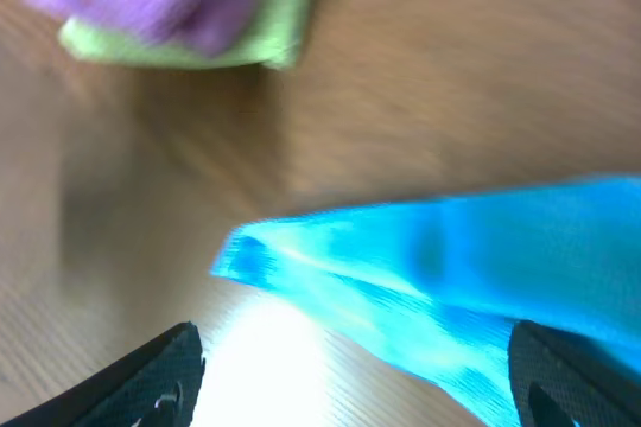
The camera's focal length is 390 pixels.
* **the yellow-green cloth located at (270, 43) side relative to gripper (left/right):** left
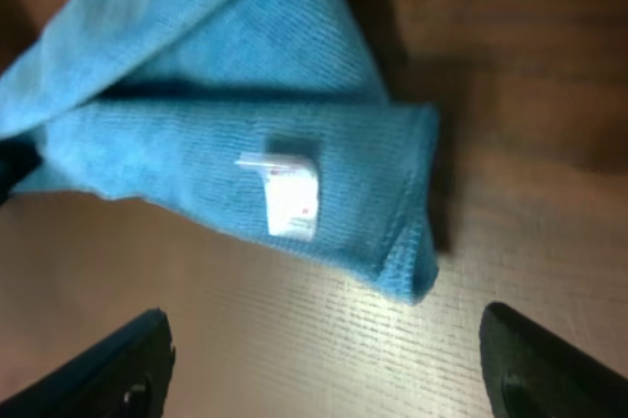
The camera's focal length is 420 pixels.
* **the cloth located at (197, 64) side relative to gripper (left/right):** left
